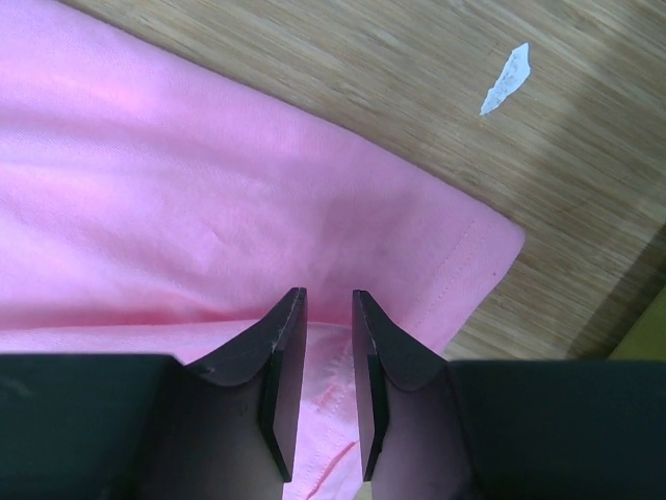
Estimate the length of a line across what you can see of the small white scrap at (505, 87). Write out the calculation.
Physical span ~ 2.5 cm
Edge pixels: (492, 111), (528, 50)
Span in pixels = sqrt((528 - 492)**2 + (111 - 50)**2) = 71 px
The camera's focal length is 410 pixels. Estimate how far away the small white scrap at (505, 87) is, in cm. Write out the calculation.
Depth = focal length * physical span / span in pixels = 410 * 2.5 / 71 = 14.4 cm
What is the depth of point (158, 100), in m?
0.154
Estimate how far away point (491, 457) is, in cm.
3.1
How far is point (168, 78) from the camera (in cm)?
15.2
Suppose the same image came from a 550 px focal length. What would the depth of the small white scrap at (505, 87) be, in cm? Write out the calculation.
Depth = focal length * physical span / span in pixels = 550 * 2.5 / 71 = 19.4 cm
